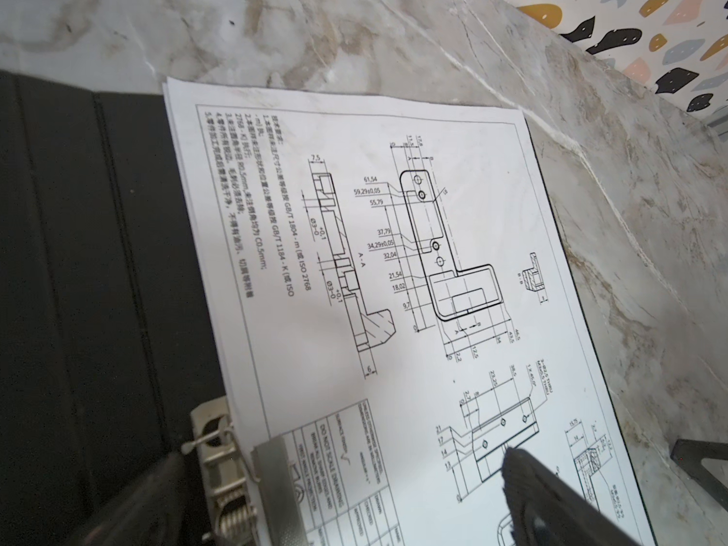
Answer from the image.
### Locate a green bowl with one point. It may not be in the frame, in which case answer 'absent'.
absent

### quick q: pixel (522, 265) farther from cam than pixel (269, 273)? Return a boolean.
true

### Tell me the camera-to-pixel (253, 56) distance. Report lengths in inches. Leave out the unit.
5.5

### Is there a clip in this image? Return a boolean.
true

